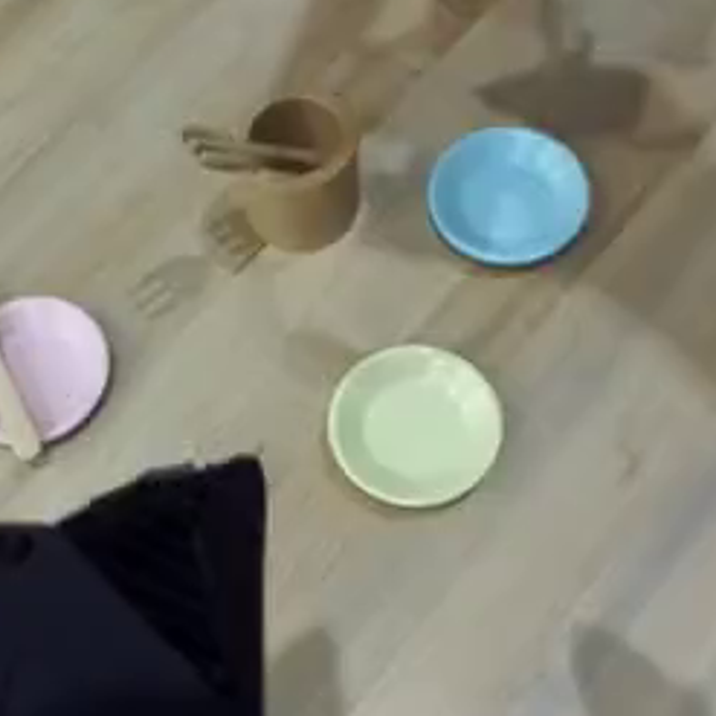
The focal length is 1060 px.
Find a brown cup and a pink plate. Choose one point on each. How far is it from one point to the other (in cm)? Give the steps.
Brown cup: at (297, 204), depth ≈ 49.6 cm
Pink plate: at (53, 343), depth ≈ 52.7 cm
Offset across the image ≈ 13.6 cm
Depth offset = 52.7 - 49.6 = 3.1 cm
Total distance = √(offset across the image² + depth offset²) = √(13.6² + 3.1²) = 13.9 cm
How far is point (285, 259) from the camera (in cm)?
53.9
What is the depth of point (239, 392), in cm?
51.4
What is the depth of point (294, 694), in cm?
45.9
